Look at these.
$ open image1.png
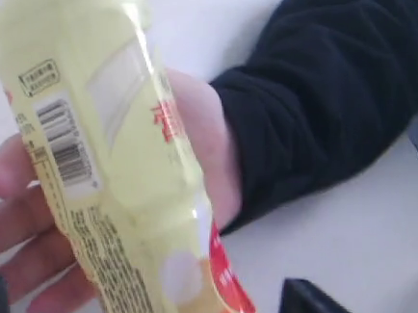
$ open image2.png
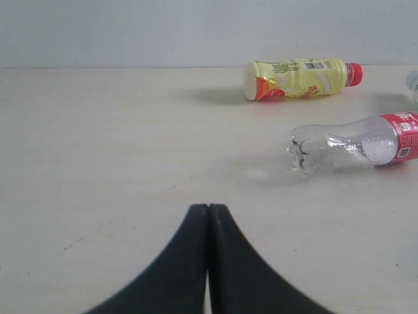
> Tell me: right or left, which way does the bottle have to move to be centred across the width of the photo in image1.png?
right
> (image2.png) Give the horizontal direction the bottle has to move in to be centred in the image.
left
